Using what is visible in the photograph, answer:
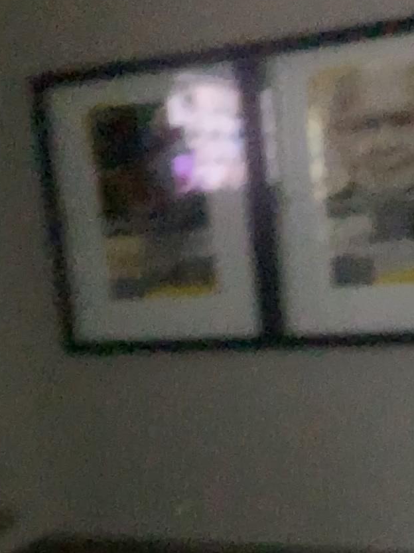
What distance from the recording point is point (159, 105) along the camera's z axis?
13.9 ft

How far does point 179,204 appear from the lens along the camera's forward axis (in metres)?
4.25

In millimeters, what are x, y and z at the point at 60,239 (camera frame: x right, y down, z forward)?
(-602, -147, 4544)

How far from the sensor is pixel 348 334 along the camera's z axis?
3986mm

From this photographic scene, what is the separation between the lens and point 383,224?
3.88m

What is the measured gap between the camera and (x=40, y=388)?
4.67 m

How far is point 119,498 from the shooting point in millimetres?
4540

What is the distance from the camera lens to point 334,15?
3.88 m

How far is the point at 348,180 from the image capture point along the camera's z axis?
3929 millimetres

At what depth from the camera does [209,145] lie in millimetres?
4157
